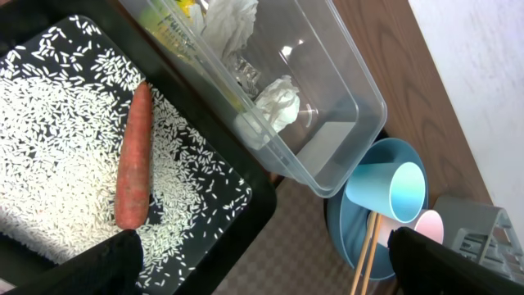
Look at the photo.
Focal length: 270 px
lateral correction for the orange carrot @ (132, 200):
Left: 11.2 centimeters.
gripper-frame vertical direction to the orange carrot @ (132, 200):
Down.
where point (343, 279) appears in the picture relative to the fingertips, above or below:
Below.
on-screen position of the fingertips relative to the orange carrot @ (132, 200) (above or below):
Below.
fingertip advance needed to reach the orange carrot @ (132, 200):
11.2 centimeters.
